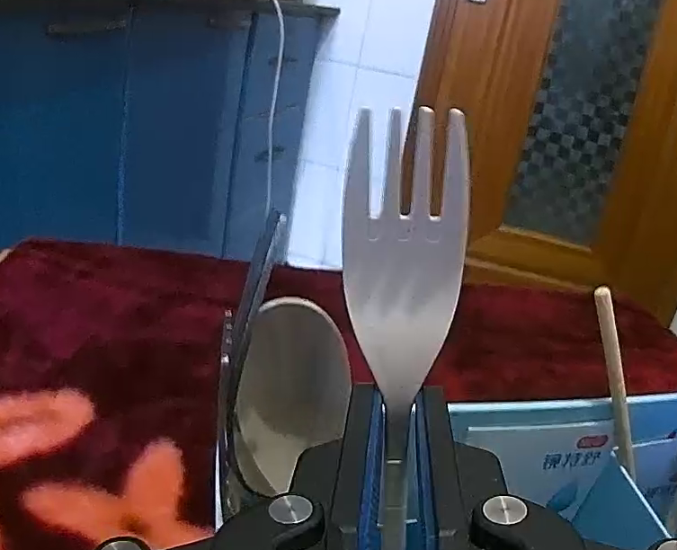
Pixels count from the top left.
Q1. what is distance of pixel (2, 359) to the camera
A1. 268 mm.

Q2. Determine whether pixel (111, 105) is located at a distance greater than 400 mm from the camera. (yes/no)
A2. Yes.

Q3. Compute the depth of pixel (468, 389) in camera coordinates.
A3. 325 mm.

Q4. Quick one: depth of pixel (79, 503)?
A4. 205 mm.

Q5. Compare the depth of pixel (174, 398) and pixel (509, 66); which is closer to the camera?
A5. Pixel (174, 398).

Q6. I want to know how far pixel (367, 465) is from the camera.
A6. 95 mm.

